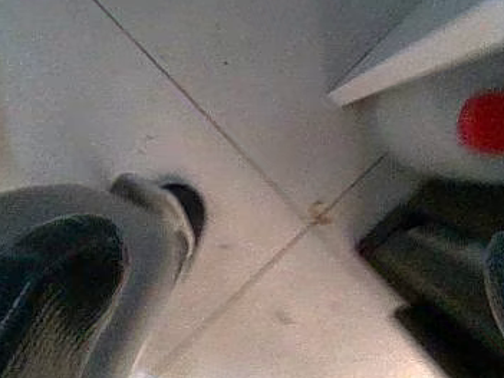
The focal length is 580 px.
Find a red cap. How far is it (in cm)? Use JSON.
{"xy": [494, 118], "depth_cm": 38.2}
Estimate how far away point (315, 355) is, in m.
0.637
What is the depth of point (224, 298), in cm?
63.0
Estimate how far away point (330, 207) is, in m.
0.615
